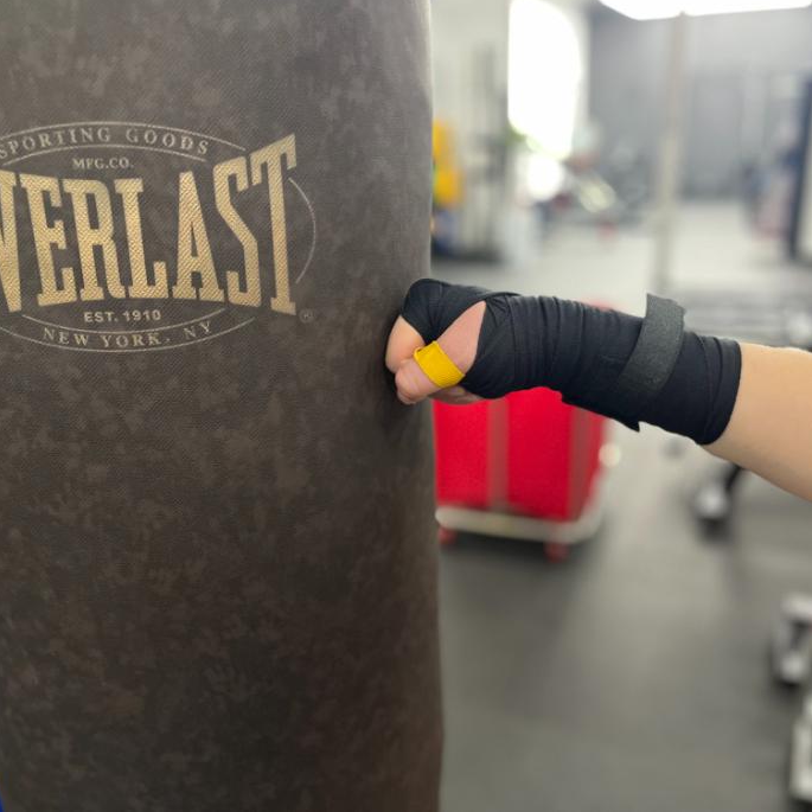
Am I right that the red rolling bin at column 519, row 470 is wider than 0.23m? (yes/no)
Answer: yes
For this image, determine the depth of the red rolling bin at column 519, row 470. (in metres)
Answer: approx. 3.86m
